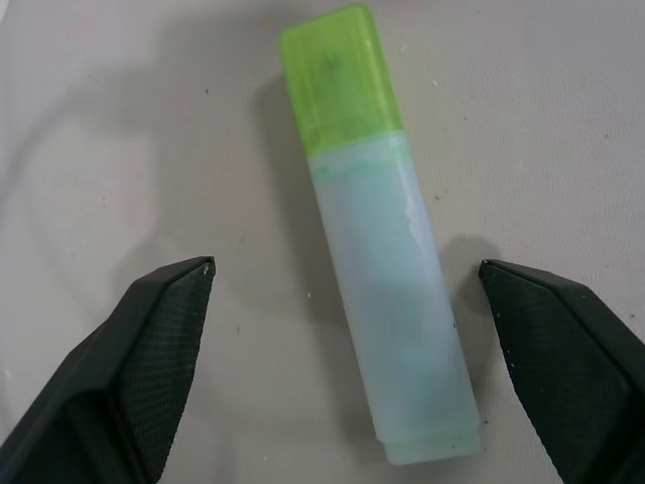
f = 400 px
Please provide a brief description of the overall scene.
A slim, capped object with a translucent, pale body lies on a plain, light grey surface marked with small specks. Parts of a gripper are visible in the lower portion of the view, and soft shadows fall across the surface.

Based on this photo, what's the distance between the marker at x=387, y=303 and point x=415, y=388?
around 2.0 cm

Please tell me whether point x=420, y=300 or point x=252, y=407 is farther from the camera.
point x=252, y=407

how far is point x=174, y=295 from point x=418, y=278 in real life
around 5.3 cm

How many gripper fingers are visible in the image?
Two gripper fingers.

How much farther from the camera is point x=136, y=247 than point x=174, y=295?
around 5.3 cm

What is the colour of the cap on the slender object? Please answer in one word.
Green

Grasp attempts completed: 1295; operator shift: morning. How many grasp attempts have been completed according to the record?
A total of 1295 grasp attempts have been completed.

